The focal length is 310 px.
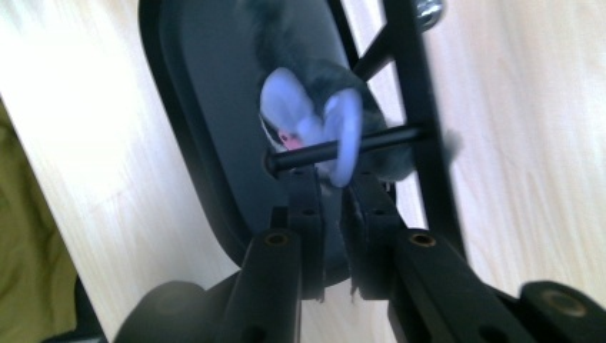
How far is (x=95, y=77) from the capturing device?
0.879 ft

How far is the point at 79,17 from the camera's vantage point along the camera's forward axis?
10.25 inches

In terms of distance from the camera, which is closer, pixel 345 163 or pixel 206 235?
pixel 345 163

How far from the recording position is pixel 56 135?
278 mm

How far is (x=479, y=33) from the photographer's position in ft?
0.816

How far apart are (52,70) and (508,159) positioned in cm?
40.1

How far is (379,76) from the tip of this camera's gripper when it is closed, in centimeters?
17.6

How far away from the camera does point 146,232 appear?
0.290 m

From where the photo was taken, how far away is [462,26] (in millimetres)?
248

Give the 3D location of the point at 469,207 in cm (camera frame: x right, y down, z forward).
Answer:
(14.6, 3.2, 27.1)

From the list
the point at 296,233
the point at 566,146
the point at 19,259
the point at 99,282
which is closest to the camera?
the point at 296,233

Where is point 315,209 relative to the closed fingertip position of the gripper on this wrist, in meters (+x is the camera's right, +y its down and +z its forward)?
(-0.006, 0.003, -0.034)

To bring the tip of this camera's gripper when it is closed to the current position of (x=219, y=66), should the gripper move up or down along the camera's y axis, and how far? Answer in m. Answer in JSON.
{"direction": "up", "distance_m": 0.094}

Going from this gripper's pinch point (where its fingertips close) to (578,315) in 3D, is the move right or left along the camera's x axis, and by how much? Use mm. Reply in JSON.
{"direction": "right", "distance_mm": 36}

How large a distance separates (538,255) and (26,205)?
51.5cm

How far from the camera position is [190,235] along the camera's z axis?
28.7 centimetres

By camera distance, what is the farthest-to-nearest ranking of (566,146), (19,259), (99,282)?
(19,259) → (99,282) → (566,146)

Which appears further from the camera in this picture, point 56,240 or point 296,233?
point 56,240

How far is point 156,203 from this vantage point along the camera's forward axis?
0.284 meters

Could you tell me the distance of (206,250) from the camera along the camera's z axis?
289 millimetres

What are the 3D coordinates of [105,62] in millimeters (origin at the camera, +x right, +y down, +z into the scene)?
(-170, -94, 265)

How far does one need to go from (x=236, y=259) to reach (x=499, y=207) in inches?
9.31

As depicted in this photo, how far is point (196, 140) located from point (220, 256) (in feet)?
0.357

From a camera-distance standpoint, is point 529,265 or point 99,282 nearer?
point 529,265

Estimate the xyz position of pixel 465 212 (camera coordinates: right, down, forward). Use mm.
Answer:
(143, 36, 272)

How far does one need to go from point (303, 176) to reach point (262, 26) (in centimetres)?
19.8

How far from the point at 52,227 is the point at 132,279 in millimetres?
140
